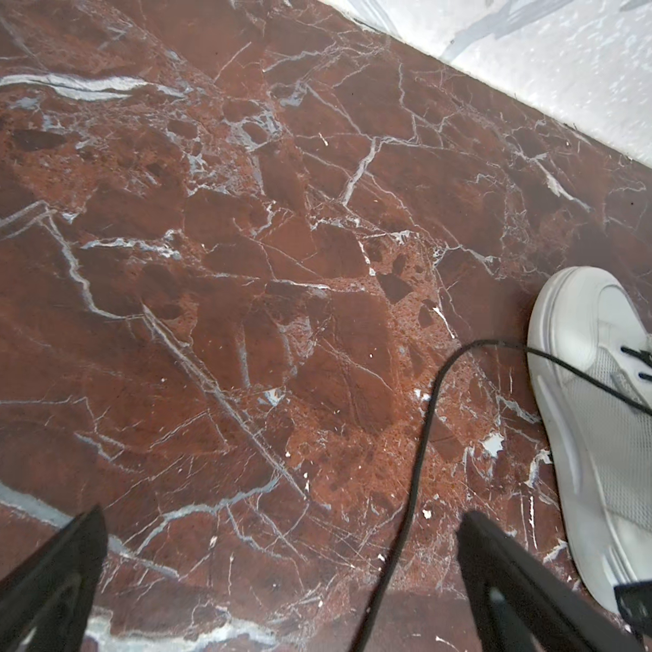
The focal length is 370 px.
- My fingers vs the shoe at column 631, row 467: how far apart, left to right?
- 23.9 centimetres right
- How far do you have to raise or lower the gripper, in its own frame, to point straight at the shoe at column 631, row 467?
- 10.3 centimetres down
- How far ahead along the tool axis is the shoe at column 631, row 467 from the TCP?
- 11.6 centimetres
